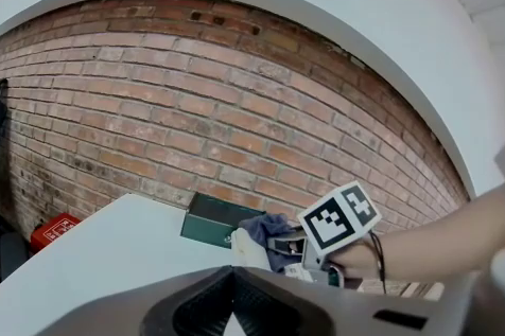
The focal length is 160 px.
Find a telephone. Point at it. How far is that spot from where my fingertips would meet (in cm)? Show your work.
Where the fingertips would meet: at (243, 261), depth ≈ 11.0 cm
Telephone: at (249, 247), depth ≈ 30.8 cm
Forward = object depth - fingertip depth = 30.8 - 11.0 = 19.8 cm
Right of the fingertips ≈ 2.4 cm
Down from the fingertips ≈ 6.7 cm
Straight-line distance = sqrt(forward^2 + right^2 + down^2) = sqrt(19.8^2 + 2.4^2 + 6.7^2) = 21.0 cm
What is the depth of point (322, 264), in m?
0.188
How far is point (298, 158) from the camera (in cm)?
49.6
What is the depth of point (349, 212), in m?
0.162
